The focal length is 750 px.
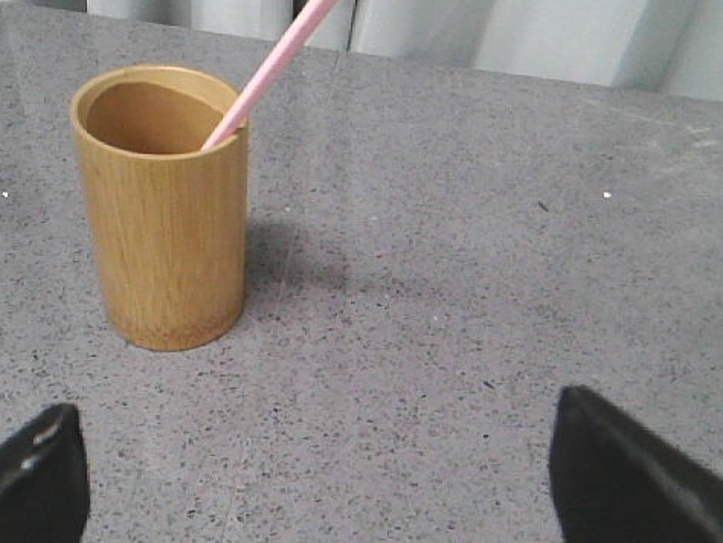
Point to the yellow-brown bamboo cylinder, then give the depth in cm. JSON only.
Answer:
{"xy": [162, 211], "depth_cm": 33.0}

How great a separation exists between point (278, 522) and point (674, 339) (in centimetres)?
26.2

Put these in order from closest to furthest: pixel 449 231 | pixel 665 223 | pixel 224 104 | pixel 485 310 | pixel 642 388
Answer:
pixel 224 104 < pixel 642 388 < pixel 485 310 < pixel 449 231 < pixel 665 223

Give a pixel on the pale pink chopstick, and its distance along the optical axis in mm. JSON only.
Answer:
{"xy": [272, 58], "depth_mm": 300}

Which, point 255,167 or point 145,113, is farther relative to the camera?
point 255,167

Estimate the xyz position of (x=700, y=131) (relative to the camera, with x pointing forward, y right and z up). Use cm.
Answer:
(64.3, 28.0, 11.6)

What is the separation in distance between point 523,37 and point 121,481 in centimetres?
52.5

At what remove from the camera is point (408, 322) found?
44.2 cm

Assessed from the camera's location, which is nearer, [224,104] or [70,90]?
[224,104]

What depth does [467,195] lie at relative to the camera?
53.9 cm

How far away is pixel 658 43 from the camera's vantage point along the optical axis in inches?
26.39

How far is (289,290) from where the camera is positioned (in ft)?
1.467

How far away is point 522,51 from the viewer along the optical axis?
2.273ft

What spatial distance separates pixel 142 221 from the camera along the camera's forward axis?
0.335 metres

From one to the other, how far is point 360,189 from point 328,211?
3.5 cm

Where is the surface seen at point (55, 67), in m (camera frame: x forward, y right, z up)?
(0.591, -0.247, 0.164)

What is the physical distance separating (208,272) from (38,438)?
0.274 metres

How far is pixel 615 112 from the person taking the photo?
2.130 ft

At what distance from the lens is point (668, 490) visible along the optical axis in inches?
3.37
